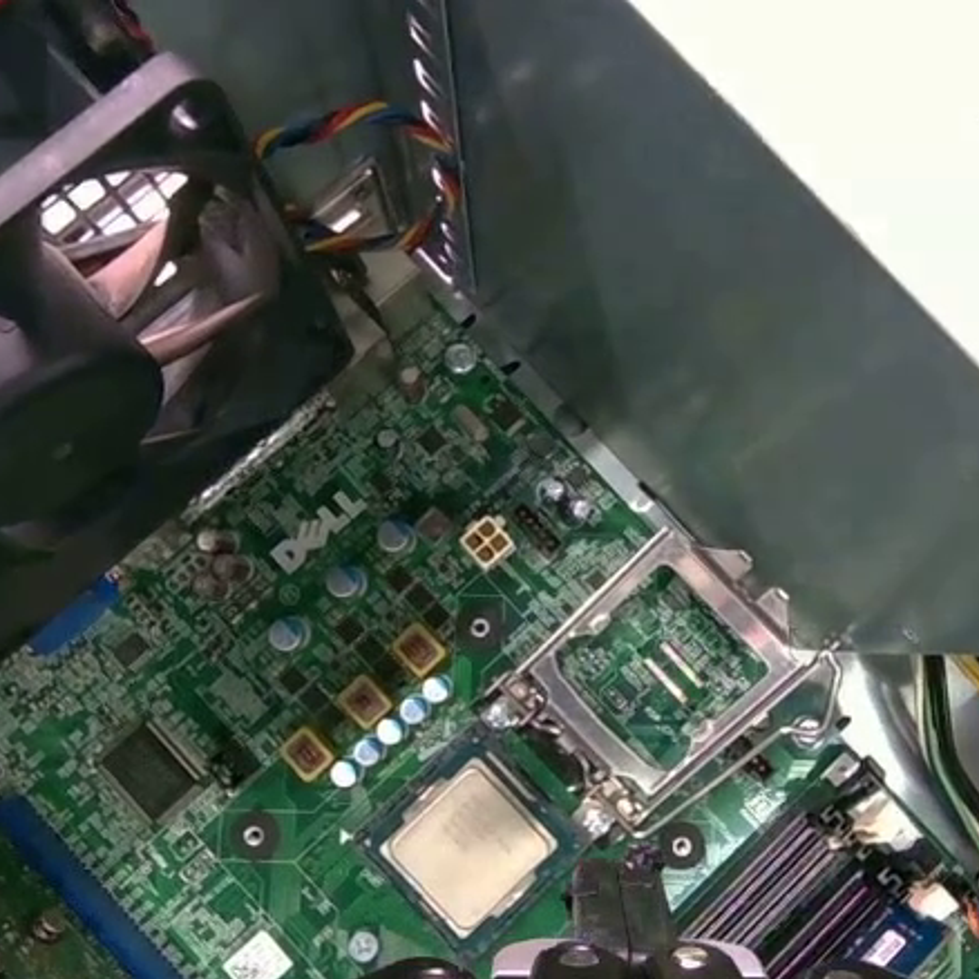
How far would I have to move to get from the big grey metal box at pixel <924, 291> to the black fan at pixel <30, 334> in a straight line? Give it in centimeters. Around 10.9 centimeters.
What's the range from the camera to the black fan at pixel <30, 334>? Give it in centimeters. The black fan at pixel <30, 334> sits about 11.4 centimeters away.
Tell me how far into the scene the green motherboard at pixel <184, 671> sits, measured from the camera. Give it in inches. Roughly 8.6 inches from the viewpoint.
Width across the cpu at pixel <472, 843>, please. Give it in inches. 1.3 inches wide.
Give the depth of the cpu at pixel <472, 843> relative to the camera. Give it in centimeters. 21.5 centimeters, roughly.
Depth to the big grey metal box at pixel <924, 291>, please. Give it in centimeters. Depth: 9.3 centimeters.
